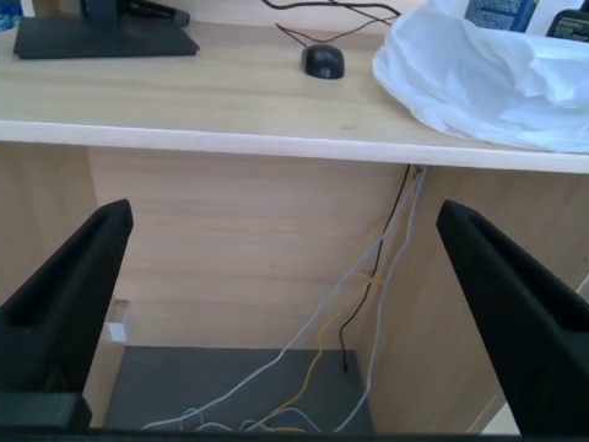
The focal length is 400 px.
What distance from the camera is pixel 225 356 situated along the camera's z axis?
1161 millimetres

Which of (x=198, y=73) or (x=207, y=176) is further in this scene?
(x=207, y=176)

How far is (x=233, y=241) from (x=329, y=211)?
0.796ft

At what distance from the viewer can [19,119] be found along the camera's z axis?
0.33 metres

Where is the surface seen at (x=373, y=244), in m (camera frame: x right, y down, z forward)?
(0.188, 0.060, 0.998)

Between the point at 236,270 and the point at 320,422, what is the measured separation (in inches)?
19.02

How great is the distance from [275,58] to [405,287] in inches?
24.46

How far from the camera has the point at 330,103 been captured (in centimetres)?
43.4

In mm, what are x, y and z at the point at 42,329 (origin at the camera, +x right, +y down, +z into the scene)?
(-50, 21, 73)

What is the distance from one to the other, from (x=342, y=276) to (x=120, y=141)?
80.0cm

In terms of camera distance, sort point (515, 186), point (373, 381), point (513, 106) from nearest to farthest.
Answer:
point (513, 106) < point (515, 186) < point (373, 381)

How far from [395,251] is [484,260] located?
907mm

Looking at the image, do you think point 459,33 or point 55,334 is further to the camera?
point 459,33

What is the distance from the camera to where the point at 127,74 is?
1.457ft

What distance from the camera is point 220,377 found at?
3.673 ft

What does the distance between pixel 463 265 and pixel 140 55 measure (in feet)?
1.66

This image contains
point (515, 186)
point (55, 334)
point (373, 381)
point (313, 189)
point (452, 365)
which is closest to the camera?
point (55, 334)

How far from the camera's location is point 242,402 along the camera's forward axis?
1.08 metres

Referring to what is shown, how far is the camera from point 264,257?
100.9 cm

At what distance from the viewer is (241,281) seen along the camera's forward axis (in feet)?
3.48

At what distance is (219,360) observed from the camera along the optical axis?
3.774ft

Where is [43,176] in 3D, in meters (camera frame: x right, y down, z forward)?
(-0.408, -0.073, 0.606)

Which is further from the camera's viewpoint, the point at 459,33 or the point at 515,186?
the point at 515,186
